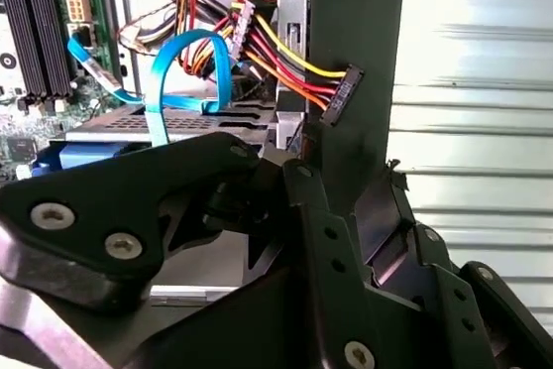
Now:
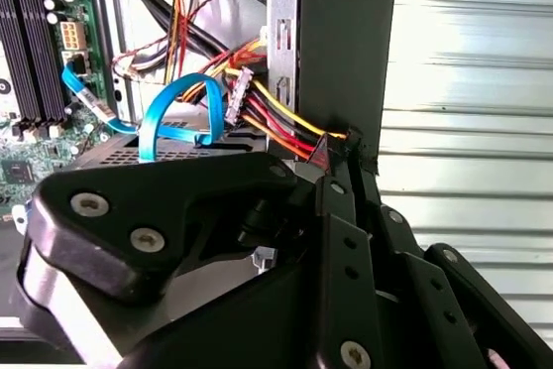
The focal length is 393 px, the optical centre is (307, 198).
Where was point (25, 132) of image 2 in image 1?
[30, 107]
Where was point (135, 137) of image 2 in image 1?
[141, 107]
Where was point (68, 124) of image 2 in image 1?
[74, 99]
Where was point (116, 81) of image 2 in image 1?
[122, 56]
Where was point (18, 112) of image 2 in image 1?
[23, 87]
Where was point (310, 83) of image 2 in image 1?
[322, 30]
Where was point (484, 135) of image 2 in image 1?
[495, 111]
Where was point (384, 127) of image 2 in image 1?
[393, 101]
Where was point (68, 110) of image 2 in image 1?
[74, 84]
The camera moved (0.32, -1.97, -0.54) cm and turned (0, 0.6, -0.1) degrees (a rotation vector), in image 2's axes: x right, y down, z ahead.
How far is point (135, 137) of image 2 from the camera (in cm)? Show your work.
Same point in image 1: (141, 107)
Lens distortion: small
Without the rotation = (141, 107) rotated by (0, -0.6, 0.1) degrees = (136, 106)
Parallax in y = 106 - 137 = -31 px
Pixels from centre = 106 - 198 = -92 px
Depth = (focal length · move down - pixels from centre · move ahead) / parallax = (393 · (-1.97) - (-92) · (-0.54)) / (-31) = (-774.21 - 49.68) / (-31) = -823.89 / (-31) = 26.6 cm
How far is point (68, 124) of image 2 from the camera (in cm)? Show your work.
Same point in image 1: (74, 99)
Lens distortion: small
Without the rotation = (74, 99) rotated by (0, -0.6, 0.1) degrees = (69, 98)
Parallax in y = 98 - 124 = -26 px
Pixels from centre = 98 - 198 = -100 px
Depth = (focal length · move down - pixels from centre · move ahead) / parallax = (393 · (-1.97) - (-100) · (-0.54)) / (-26) = (-774.21 - 54) / (-26) = -828.21 / (-26) = 31.9 cm
